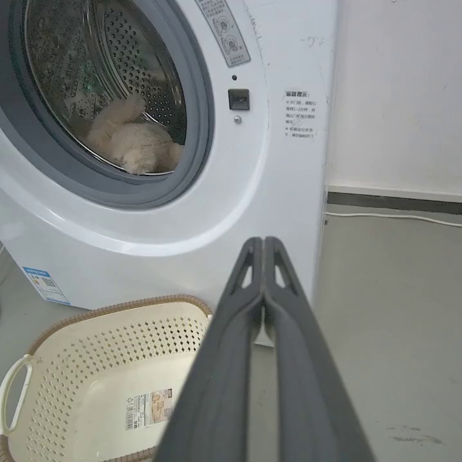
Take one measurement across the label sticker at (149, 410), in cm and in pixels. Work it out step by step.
Physical size: about 5.9 cm
Opposite edges: (145, 394), (153, 425)
Apparent size = sqrt((153 - 145)^2 + (425 - 394)^2) = 32 px
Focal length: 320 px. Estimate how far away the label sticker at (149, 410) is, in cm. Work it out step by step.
Distance from the camera = focal length * physical size / apparent size = 320 * 5.9 / 32 = 59.0 cm
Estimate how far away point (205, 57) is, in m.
0.339
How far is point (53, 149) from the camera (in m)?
0.519
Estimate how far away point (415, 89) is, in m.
0.739
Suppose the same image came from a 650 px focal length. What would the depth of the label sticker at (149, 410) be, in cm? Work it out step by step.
Distance from the camera = focal length * physical size / apparent size = 650 * 5.9 / 32 = 119.8 cm
